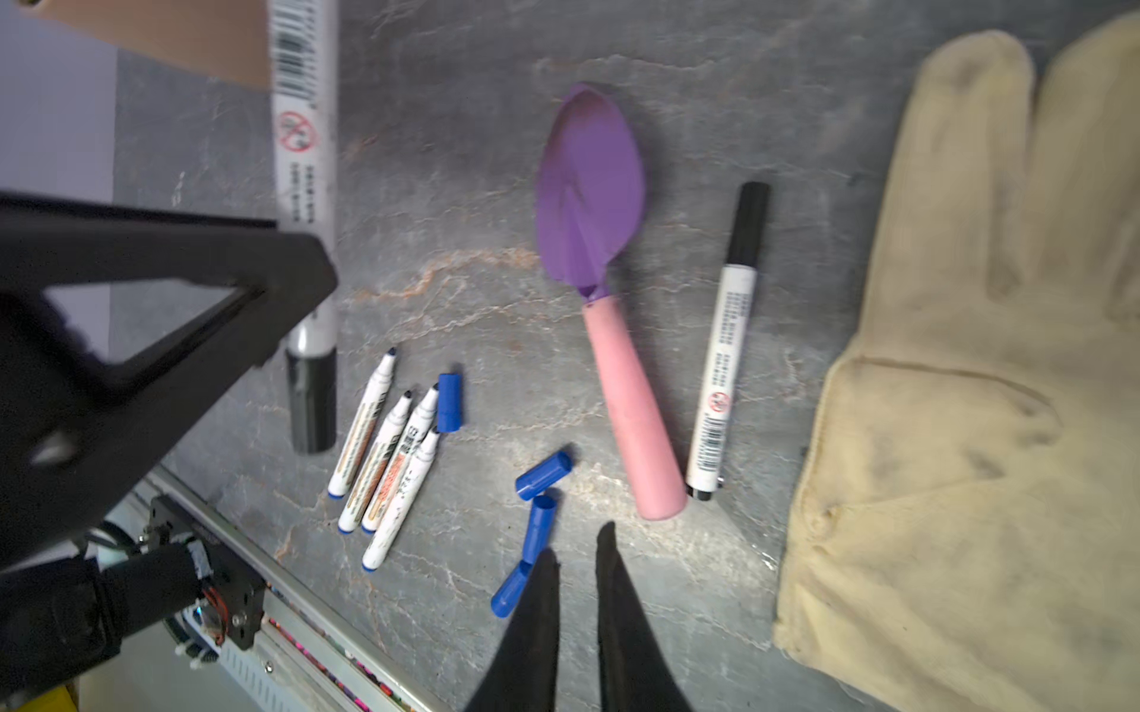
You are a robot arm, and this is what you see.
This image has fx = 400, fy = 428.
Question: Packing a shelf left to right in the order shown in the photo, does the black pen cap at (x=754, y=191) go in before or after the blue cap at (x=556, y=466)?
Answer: after

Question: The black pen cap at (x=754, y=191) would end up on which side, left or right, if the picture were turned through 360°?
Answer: right

